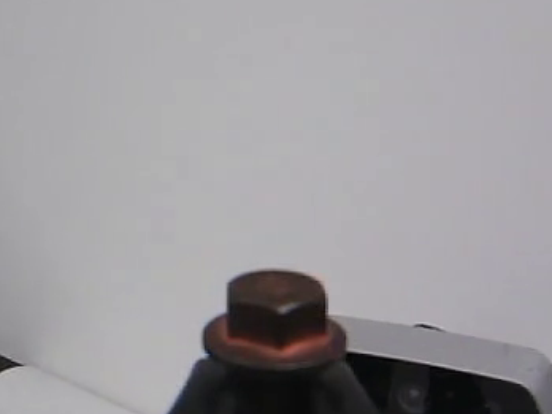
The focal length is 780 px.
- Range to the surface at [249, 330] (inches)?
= 4.1
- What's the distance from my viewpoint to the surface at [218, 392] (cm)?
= 10.2
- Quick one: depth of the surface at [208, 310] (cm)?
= 83.5
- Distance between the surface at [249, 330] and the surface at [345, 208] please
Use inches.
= 25.5
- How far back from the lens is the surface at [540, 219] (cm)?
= 68.5
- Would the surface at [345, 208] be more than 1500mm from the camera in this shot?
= nope
